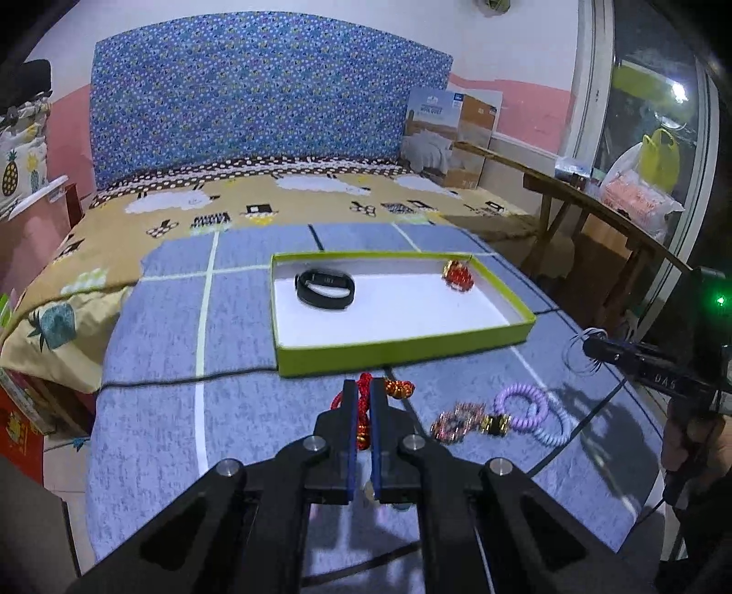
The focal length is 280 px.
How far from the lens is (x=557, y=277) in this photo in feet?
3.413

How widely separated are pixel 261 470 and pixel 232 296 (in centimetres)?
25.7

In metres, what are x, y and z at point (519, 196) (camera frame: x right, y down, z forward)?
(0.823, -0.618, 1.214)

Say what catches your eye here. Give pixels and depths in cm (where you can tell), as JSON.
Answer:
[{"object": "black wristband", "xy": [326, 289]}, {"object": "wooden bench", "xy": [595, 206]}, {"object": "grey wire bracelet", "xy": [579, 359]}, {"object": "red bead ornament", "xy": [458, 275], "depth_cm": 36.0}, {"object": "pink beaded bracelet", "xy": [455, 418]}, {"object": "red cord bracelet", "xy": [364, 389]}]

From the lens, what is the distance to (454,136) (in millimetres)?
1097

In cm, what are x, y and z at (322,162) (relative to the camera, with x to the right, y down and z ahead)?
(-19.9, -75.7, 125.0)

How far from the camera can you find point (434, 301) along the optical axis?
33.2 cm

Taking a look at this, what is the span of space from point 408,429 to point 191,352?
21.2 cm

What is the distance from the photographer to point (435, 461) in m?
0.066

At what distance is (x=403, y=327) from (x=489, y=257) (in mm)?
296

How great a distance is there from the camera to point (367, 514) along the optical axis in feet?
0.465

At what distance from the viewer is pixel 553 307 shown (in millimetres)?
376

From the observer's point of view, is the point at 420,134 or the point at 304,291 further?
the point at 420,134

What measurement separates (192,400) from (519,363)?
31.5 centimetres

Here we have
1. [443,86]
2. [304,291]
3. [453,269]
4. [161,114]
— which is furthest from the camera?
[443,86]

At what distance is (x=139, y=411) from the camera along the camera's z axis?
0.157m

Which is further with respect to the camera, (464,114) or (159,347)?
(464,114)

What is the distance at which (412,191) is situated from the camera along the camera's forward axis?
1084 millimetres
